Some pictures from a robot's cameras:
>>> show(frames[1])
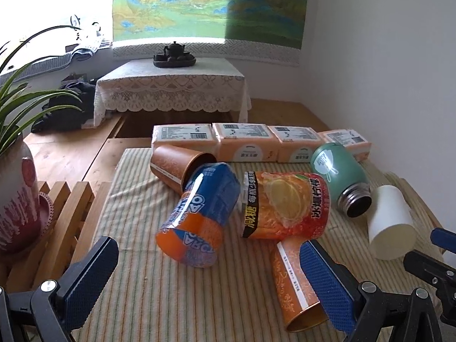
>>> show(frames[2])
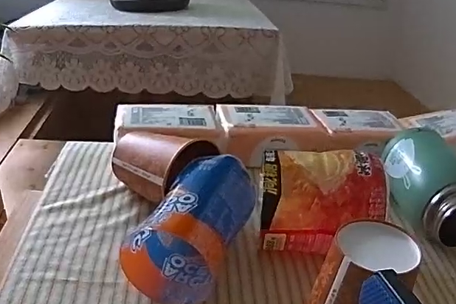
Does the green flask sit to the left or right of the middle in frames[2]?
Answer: right
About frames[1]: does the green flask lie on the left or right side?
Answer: right
